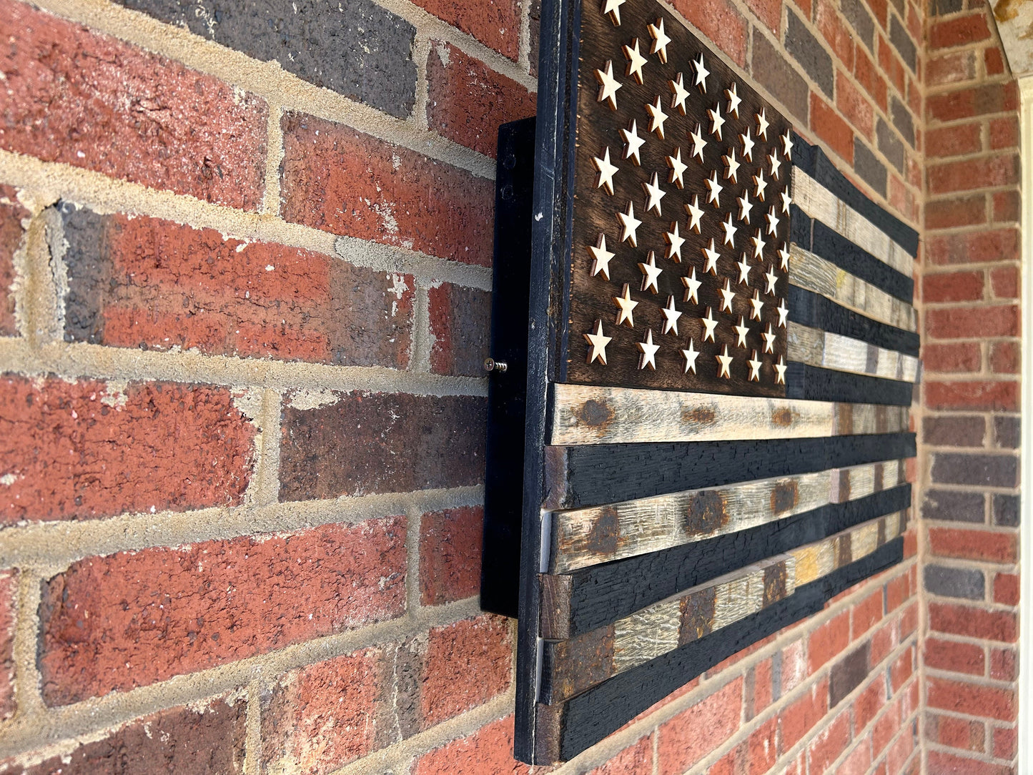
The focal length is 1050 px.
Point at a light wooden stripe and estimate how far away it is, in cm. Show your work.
Location: (710, 608)
Endpoints: (552, 679), (905, 517)
Size in pixels = sqrt((905 - 552)**2 + (679 - 517)**2) = 388 px
Physical size ~ 25.3 cm
Depth = focal length * physical size / size in pixels = 1050 * 25.3 / 388 = 68.5 cm
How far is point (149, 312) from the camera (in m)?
0.50
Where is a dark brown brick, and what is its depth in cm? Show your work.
Location: (381, 445)
Endpoints: (280, 456), (482, 433)
Size in pixels = sqrt((482 - 280)**2 + (456 - 433)**2) = 203 px
Physical size ~ 11.6 cm
Depth = focal length * physical size / size in pixels = 1050 * 11.6 / 203 = 60.0 cm
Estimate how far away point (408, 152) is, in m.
0.61
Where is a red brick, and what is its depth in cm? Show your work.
Location: (213, 603)
Endpoints: (42, 644), (402, 560)
Size in pixels = sqrt((402 - 42)**2 + (644 - 560)**2) = 370 px
Physical size ~ 18.2 cm
Depth = focal length * physical size / size in pixels = 1050 * 18.2 / 370 = 51.6 cm
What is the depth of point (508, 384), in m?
0.64
